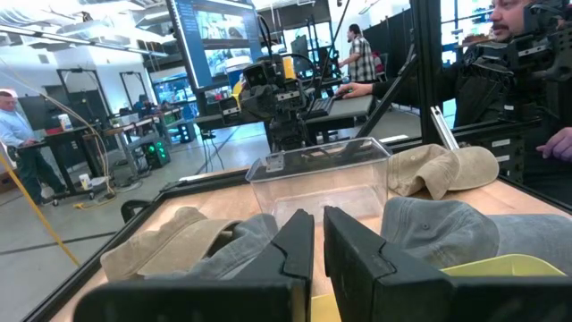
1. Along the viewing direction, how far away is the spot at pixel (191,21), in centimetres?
Around 122.4 centimetres.
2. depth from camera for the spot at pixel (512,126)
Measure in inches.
29.2 inches from the camera.
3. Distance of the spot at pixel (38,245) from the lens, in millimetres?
Estimated at 2784 millimetres.
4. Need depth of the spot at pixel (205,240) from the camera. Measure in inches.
Roughly 15.9 inches from the viewpoint.
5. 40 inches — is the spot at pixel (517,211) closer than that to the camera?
Yep
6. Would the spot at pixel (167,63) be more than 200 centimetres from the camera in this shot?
Yep
